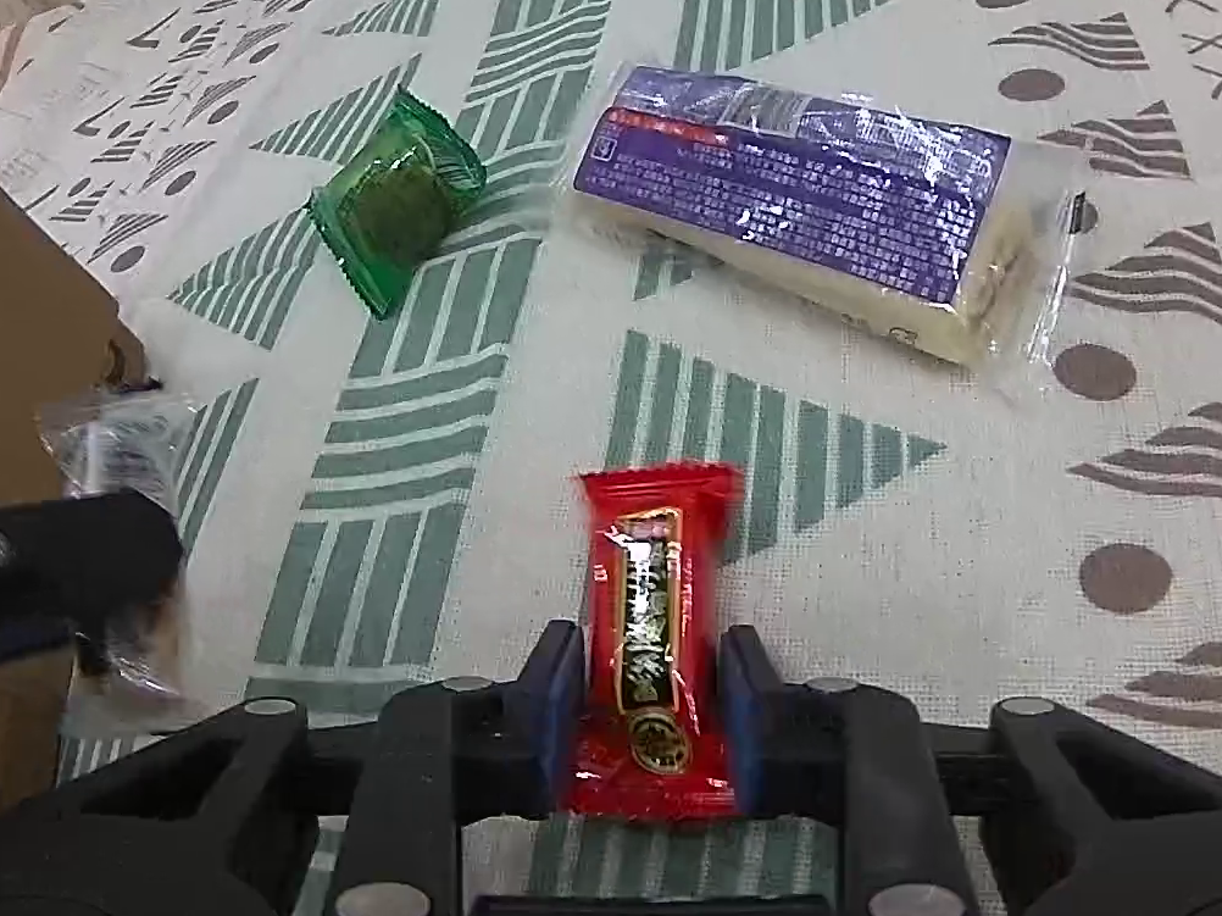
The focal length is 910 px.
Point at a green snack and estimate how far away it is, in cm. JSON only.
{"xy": [385, 214], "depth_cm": 24.4}
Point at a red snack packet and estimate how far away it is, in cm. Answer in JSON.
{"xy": [650, 759], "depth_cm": 12.7}
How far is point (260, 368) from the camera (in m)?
0.252
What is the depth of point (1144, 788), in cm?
7.2
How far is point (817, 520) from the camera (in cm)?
17.4
